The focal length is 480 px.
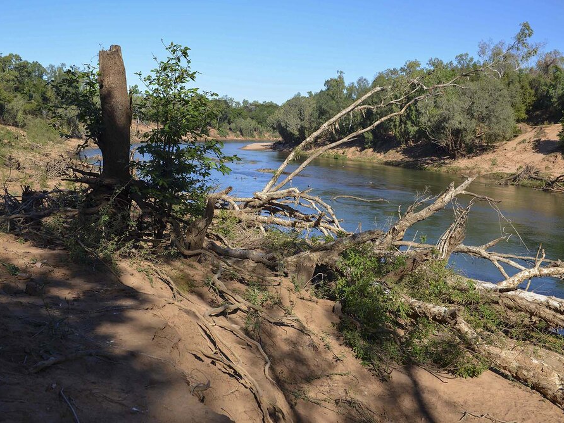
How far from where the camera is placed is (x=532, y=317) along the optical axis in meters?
7.04

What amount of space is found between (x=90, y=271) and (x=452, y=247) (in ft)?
17.6

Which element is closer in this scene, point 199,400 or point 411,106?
point 199,400

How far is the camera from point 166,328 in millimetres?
4499

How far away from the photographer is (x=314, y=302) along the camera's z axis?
22.8 ft

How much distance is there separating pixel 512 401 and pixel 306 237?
179 inches

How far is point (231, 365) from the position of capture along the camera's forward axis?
14.5ft

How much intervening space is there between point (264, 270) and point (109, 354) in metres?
3.42

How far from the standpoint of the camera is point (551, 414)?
5.50 m

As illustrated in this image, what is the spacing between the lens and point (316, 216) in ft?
32.9

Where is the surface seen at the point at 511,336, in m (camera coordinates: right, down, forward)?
(3.36, 1.83, 7.00)

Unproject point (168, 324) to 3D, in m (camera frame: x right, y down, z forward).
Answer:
(-1.07, 1.06, 4.59)

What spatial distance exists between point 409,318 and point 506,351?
1326mm

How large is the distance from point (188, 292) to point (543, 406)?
4.42 meters

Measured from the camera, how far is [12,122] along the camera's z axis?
102ft

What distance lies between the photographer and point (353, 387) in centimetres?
555

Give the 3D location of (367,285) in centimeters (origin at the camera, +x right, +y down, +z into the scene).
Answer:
(119, 102, 669)

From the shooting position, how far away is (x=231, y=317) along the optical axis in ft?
19.1

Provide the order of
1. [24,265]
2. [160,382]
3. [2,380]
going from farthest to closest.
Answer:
[24,265], [160,382], [2,380]

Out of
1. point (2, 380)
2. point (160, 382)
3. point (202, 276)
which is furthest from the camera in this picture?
point (202, 276)

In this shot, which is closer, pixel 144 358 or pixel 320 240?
pixel 144 358

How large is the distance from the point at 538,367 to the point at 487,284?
2.02 metres

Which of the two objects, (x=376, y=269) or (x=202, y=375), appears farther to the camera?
(x=376, y=269)
